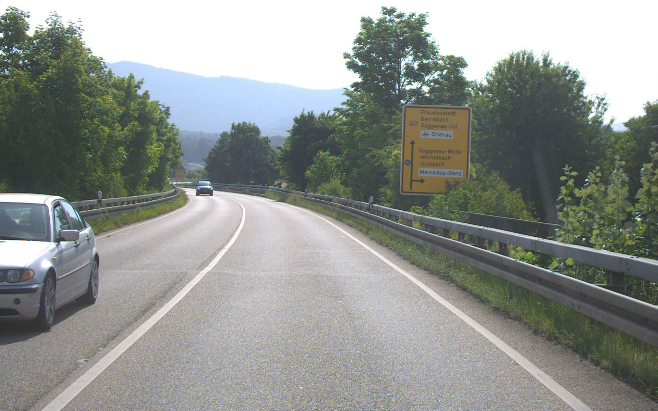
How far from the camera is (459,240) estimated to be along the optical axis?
20485 mm

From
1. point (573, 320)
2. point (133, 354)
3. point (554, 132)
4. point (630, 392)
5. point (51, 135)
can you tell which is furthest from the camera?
point (554, 132)

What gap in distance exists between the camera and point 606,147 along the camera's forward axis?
68.5 m

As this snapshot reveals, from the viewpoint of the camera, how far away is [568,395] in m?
8.70

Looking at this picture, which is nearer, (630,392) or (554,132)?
(630,392)

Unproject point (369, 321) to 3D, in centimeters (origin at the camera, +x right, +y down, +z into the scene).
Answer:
(49, 136, 1343)

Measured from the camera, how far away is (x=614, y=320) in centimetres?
985

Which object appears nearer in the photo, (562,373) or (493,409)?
(493,409)

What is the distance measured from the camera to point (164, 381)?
363 inches

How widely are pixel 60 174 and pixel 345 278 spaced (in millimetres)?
19758

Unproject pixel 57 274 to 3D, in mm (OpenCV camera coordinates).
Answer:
(-2951, 793, 12873)

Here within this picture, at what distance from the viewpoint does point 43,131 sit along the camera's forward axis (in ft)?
116

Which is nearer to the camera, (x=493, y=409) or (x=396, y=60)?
(x=493, y=409)

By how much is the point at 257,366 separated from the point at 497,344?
107 inches

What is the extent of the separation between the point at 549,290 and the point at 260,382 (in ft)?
14.4

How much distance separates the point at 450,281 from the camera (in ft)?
63.7

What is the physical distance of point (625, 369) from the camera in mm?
9434

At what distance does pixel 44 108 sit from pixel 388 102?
24403mm

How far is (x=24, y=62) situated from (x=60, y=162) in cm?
709

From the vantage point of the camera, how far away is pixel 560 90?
69.0 m

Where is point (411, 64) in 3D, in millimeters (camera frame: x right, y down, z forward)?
(4150, -6720, 57820)

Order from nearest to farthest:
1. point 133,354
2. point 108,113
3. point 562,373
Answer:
point 562,373, point 133,354, point 108,113

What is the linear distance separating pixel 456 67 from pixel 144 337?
155 ft
